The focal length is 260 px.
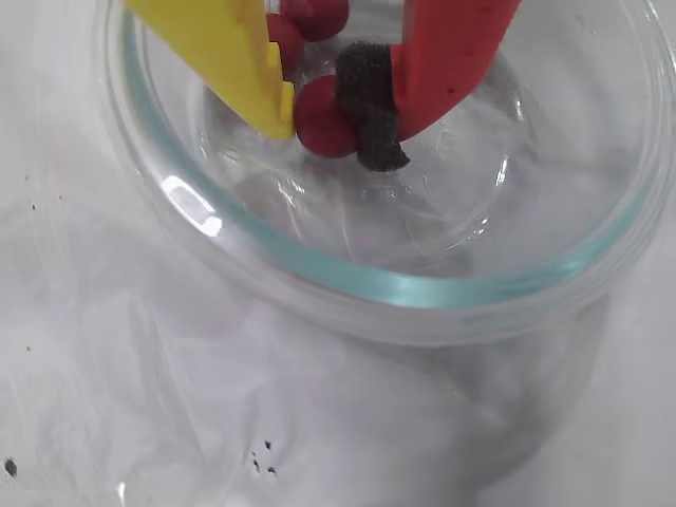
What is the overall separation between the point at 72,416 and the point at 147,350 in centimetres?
4.2

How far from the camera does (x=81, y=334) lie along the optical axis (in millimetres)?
113

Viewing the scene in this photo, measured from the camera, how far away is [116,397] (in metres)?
0.107

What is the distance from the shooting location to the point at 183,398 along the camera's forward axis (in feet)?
0.350

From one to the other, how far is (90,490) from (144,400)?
42 millimetres

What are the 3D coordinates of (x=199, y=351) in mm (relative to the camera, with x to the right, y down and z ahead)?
(-56, 42, 112)

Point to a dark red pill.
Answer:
(320, 119)

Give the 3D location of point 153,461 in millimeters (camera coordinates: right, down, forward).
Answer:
(-71, 83, 103)

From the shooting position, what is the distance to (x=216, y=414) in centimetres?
10.6

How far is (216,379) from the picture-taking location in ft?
0.357

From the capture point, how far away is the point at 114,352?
11.0cm

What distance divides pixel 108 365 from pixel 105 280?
0.037m

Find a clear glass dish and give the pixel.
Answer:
(402, 284)

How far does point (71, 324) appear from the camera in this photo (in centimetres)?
11.4

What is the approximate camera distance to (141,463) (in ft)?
0.337

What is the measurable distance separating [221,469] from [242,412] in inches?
0.86
